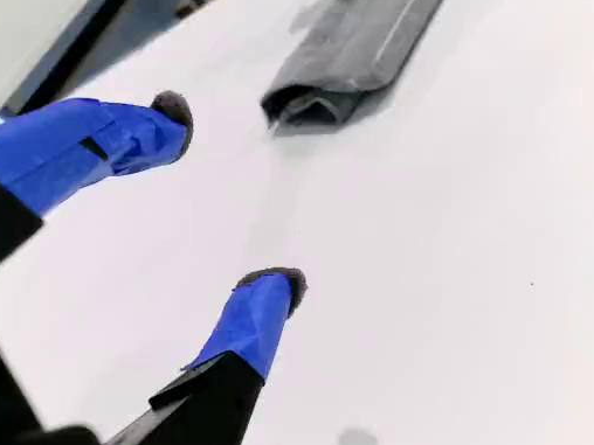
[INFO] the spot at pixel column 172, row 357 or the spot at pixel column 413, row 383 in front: spot at pixel column 413, row 383
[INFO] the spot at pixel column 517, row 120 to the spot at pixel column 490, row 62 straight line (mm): 40
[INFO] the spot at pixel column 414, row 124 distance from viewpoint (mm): 233
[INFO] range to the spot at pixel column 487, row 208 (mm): 190
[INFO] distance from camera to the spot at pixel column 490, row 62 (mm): 225
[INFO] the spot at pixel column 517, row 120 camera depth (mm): 199
